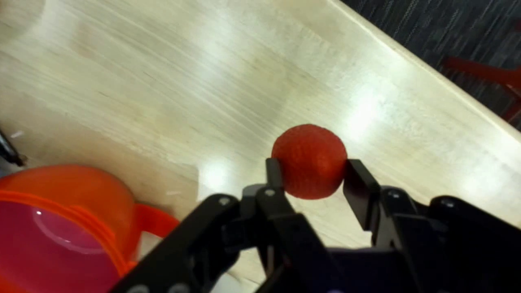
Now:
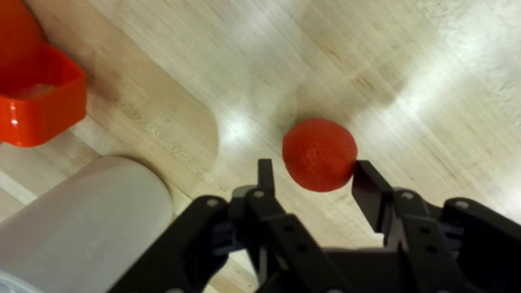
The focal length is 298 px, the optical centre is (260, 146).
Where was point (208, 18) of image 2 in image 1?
[259, 163]
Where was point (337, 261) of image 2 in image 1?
on the gripper
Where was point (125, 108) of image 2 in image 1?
hidden
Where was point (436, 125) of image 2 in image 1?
[423, 191]
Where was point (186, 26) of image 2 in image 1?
[244, 171]
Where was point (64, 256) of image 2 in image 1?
out of view
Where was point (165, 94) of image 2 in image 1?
hidden
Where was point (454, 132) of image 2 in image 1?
[436, 193]
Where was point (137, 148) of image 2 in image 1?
hidden
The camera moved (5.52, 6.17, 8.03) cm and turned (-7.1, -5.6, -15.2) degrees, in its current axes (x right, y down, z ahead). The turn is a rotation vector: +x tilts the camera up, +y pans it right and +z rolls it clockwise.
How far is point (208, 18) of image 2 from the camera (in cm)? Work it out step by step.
Same point in image 1: (259, 163)
Lens distortion: small
Corrected for the turn = (259, 163) rotated by (7.1, 5.6, 15.2) degrees = (288, 129)
Parallax in y = 129 - 18 = 111 px
Pixels from centre = 129 - 146 = -17 px
Depth = (focal length × move down - pixels from centre × move ahead) / parallax = (298 × 6.17 - (-17) × 8.03) / 111 = (1838.66 - (-136.51)) / 111 = 1975.17 / 111 = 17.8 cm
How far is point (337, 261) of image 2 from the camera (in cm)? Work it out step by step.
Same point in image 1: it moves with the camera, so can't triangulate
Depth ≈ 8.9 cm
